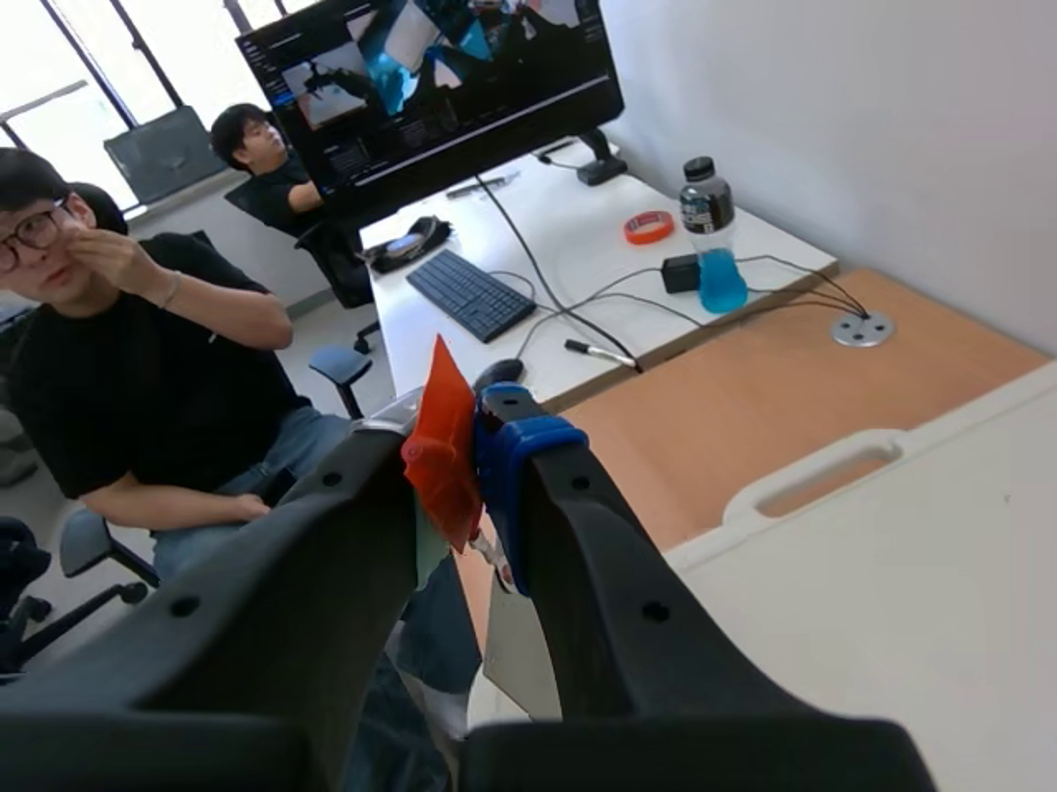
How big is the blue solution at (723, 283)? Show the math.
Real size ≈ 9.3 cm
Edges: (723, 248), (723, 312)
Apparent size = 312 - 248 = 64 px
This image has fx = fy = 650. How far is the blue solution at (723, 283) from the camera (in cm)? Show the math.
Distance from the camera = focal length * real size / apparent size = 650 * 9.3 / 64 = 94.5 cm
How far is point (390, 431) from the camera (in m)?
0.107
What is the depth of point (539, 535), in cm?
9.6
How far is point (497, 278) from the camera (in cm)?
125.6
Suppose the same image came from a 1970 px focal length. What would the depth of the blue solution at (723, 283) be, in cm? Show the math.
Distance from the camera = focal length * real size / apparent size = 1970 * 9.3 / 64 = 286.3 cm
